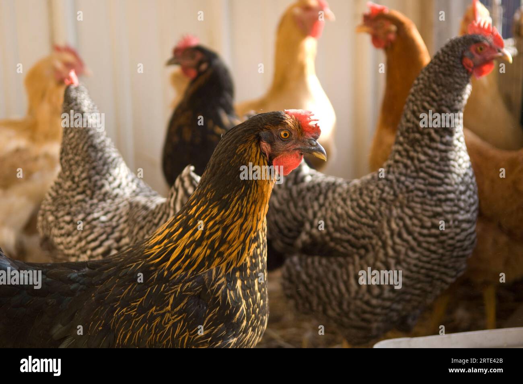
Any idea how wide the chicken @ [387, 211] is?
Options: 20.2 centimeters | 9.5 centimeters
20.2 centimeters
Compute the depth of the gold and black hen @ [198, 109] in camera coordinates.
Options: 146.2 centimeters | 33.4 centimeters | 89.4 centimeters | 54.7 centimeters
89.4 centimeters
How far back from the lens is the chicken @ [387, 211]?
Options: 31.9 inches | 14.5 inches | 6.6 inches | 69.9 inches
31.9 inches
